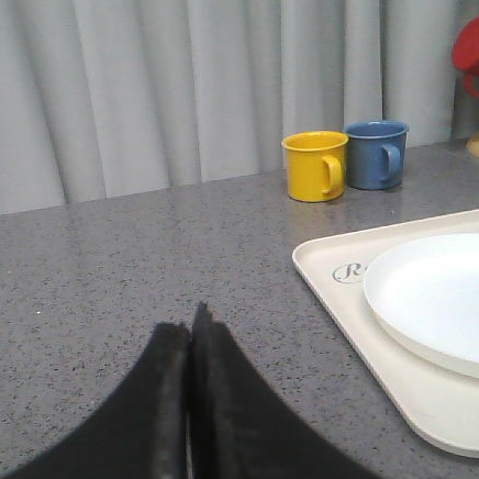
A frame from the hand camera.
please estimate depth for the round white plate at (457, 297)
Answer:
Roughly 0.421 metres from the viewpoint.
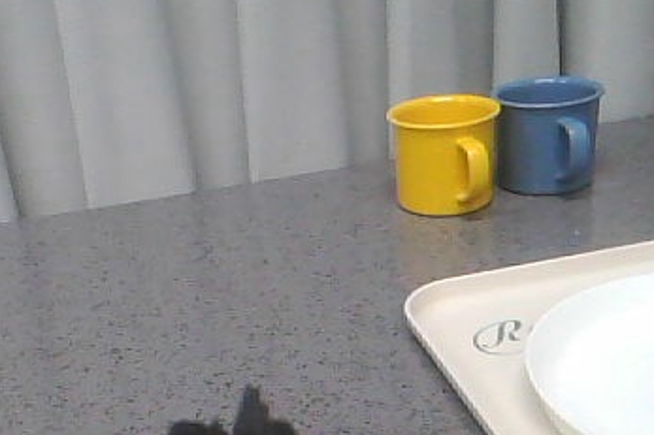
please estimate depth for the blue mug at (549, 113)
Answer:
Roughly 0.628 metres from the viewpoint.
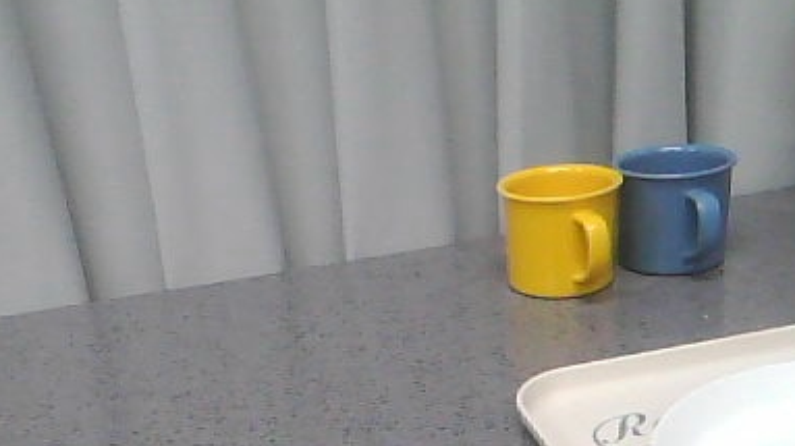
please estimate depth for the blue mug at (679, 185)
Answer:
Roughly 0.626 metres from the viewpoint.
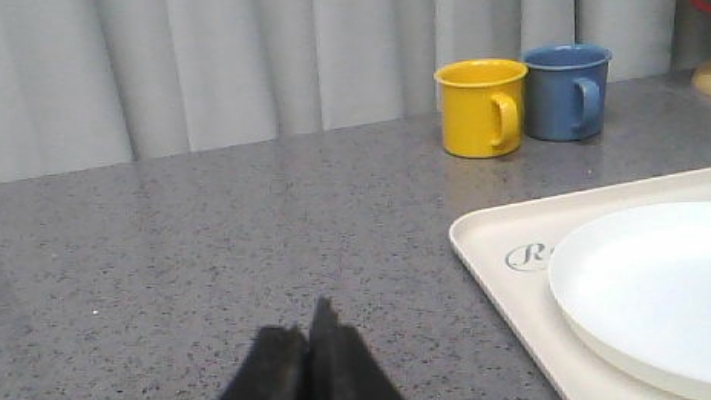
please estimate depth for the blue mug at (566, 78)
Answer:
Roughly 0.628 metres from the viewpoint.
